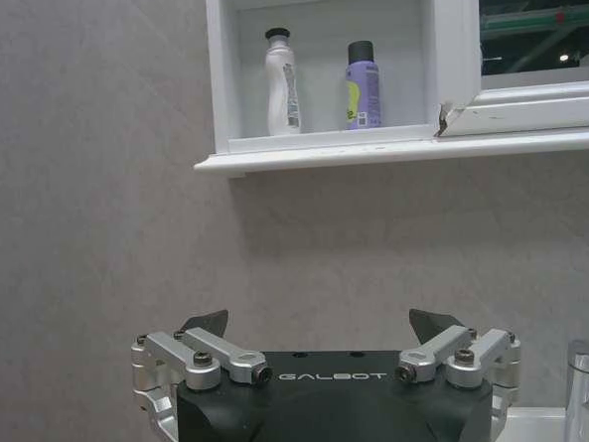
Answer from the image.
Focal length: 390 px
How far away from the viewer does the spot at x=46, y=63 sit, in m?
0.490 meters

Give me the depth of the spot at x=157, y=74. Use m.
0.471 meters

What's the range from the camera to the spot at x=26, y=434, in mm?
533 millimeters

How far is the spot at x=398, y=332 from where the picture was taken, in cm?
45.4 centimeters

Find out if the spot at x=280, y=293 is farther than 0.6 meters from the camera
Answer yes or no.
no

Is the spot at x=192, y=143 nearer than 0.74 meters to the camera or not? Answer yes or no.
yes

